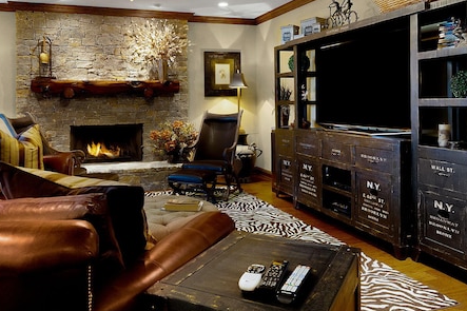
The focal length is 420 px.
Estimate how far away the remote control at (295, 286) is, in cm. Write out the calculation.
Edge pixels: (306, 265), (281, 303)
Actual size parallel to the image plane ~ 13.5 cm
Size in the image = sqrt((306 - 281)**2 + (303 - 265)**2) = 45 px
Depth = focal length * actual size / size in the image = 420 * 13.5 / 45 = 126.0 cm
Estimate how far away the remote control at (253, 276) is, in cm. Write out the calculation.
Edge pixels: (256, 264), (245, 292)
Actual size parallel to the image plane ~ 9.5 cm
Size in the image = sqrt((256 - 245)**2 + (292 - 264)**2) = 30 px
Depth = focal length * actual size / size in the image = 420 * 9.5 / 30 = 133.0 cm
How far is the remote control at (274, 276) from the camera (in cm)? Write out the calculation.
Edge pixels: (279, 261), (267, 291)
Actual size parallel to the image plane ~ 10.0 cm
Size in the image = sqrt((279 - 267)**2 + (291 - 261)**2) = 32 px
Depth = focal length * actual size / size in the image = 420 * 10.0 / 32 = 131.2 cm
